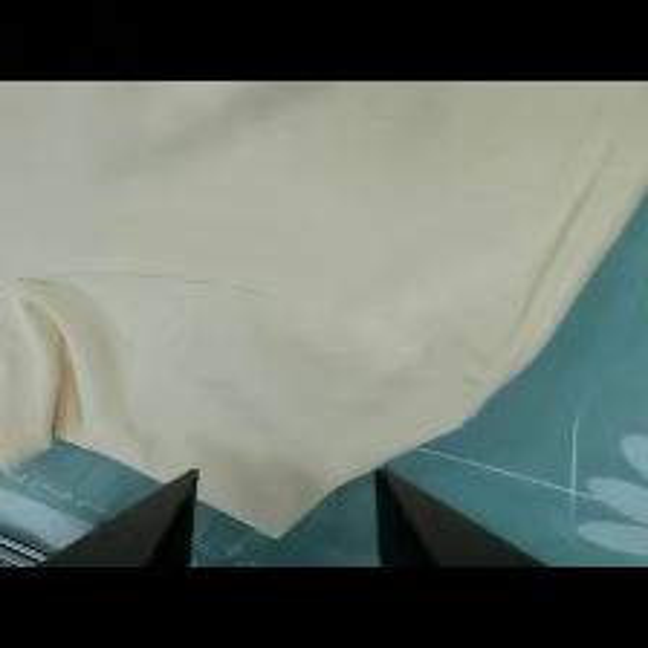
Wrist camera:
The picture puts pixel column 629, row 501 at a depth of 21.4 cm.
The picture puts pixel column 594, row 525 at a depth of 22.6 cm.
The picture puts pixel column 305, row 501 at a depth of 29.3 cm.
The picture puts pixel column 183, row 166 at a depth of 21.9 cm.
